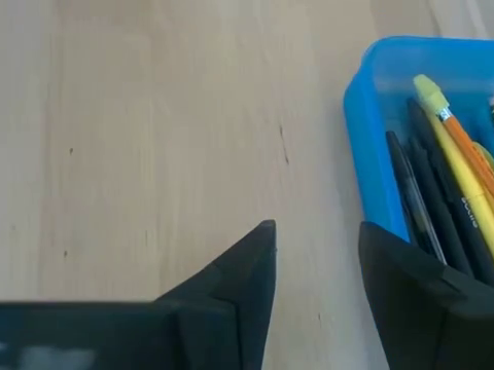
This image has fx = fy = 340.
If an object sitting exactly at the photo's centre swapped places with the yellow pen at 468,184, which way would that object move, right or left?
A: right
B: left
A
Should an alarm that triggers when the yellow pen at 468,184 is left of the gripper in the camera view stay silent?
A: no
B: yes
B
